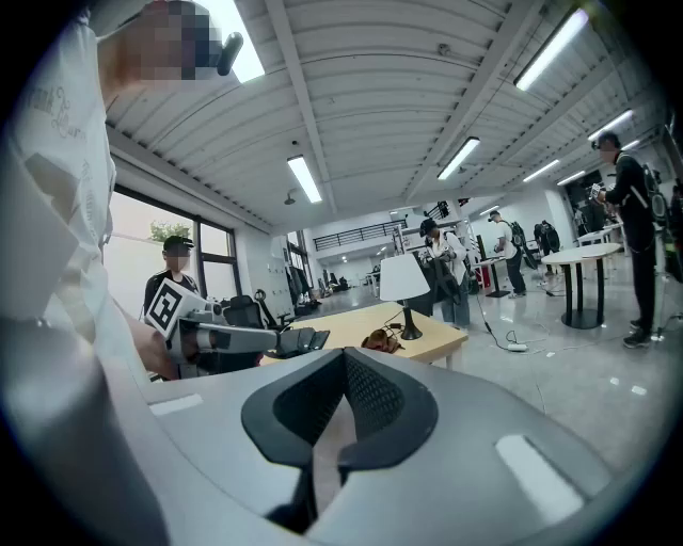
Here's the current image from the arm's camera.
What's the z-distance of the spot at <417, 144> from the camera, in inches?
approximately 82.8 in
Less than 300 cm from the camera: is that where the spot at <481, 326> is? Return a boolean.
true
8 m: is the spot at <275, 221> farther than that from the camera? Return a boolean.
false
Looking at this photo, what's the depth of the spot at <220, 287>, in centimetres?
approximately 248.9 cm
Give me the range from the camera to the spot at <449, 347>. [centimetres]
approximately 51.2 cm
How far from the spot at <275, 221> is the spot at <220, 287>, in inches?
approximately 88.2 in
